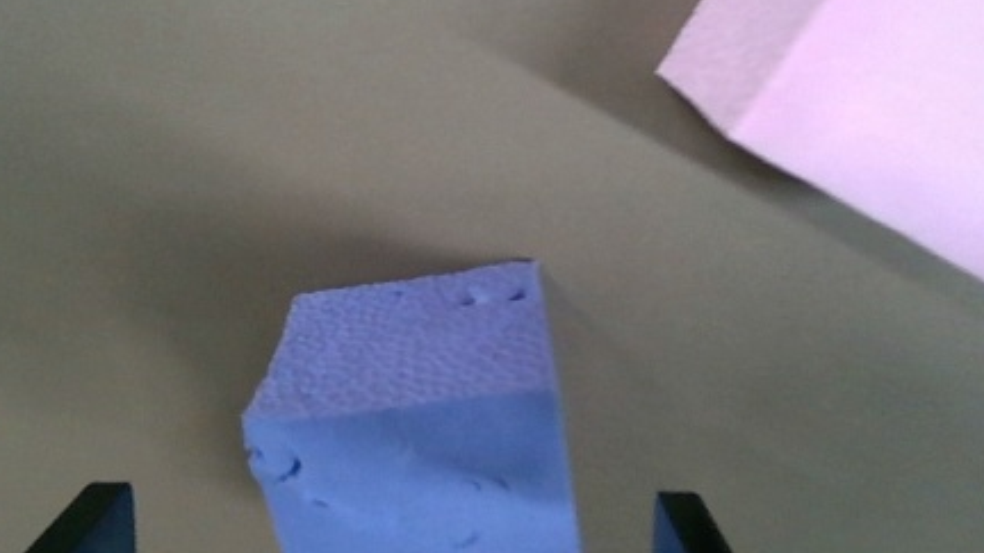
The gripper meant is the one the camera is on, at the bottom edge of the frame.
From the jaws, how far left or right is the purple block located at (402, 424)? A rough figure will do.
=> That's 2 mm to the right.
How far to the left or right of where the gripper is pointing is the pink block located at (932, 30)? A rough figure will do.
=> That's 87 mm to the right.
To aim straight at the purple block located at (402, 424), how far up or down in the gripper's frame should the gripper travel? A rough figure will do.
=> Nudge it 24 mm up.
